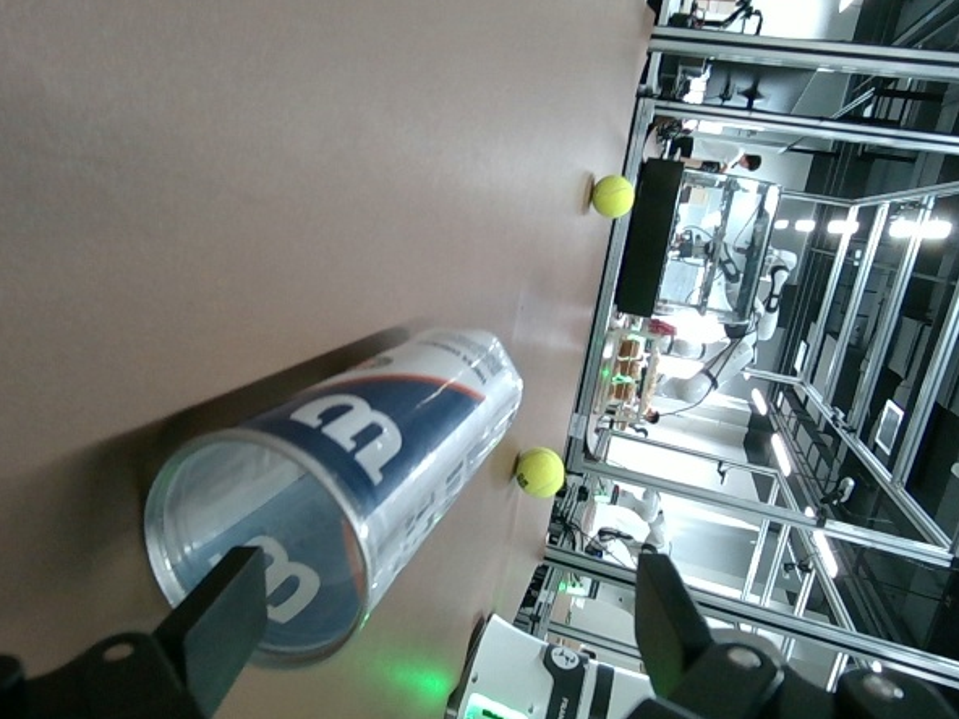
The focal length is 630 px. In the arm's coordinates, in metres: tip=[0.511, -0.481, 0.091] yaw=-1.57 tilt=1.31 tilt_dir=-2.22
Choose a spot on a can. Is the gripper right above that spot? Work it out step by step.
Can: at (340, 480)
Where the gripper would land: (160, 498)
Gap right in the image ≈ 0.023 m
Gap up in the image ≈ 0.000 m
Image right, in the arm's axes = (cos(yaw), sin(yaw)) = (cos(-1.57), sin(-1.57)) = (0.001, -1.000)
Image up, in the arm's axes = (-sin(yaw), cos(yaw)) = (1.000, 0.001)
Move = gap right × image right + gap up × image up = 0.023 × (0.001, -1.000) + 0.000 × (1.000, 0.001) = (0.000, -0.023) m
Goal = tip + move = (0.511, -0.481) + (0.000, -0.023) = (0.511, -0.504) m
Length of the move = √(0.000² + (-0.023)²) = 0.023 m
Lined up (within 0.02 m)? 0.023 ≥ 0.02, so no
